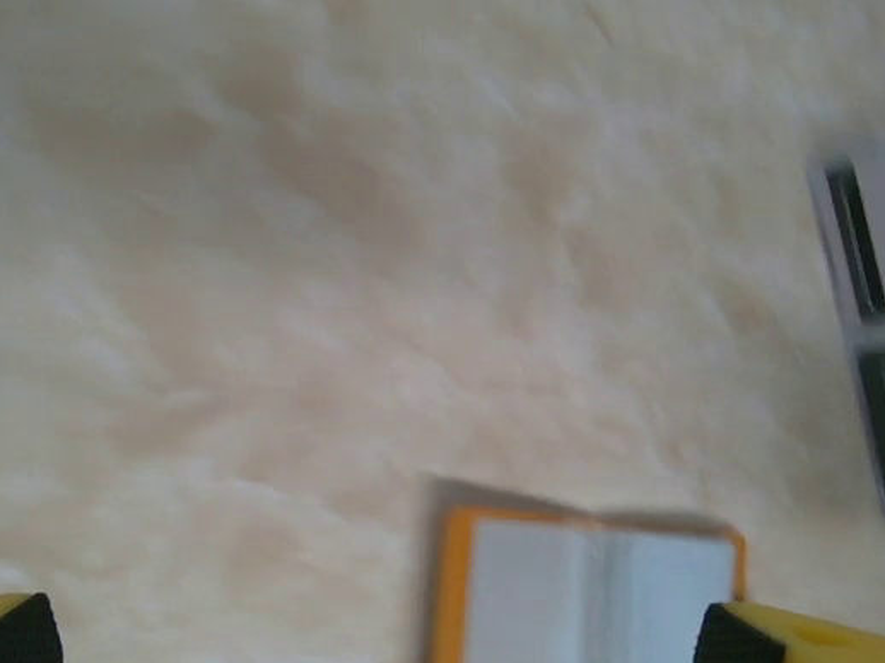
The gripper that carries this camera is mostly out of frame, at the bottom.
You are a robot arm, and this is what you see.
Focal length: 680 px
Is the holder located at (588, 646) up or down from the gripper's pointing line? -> down
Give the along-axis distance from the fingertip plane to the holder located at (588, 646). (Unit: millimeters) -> roughly 131 mm
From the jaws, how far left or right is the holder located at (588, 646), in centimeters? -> 8.7 cm right
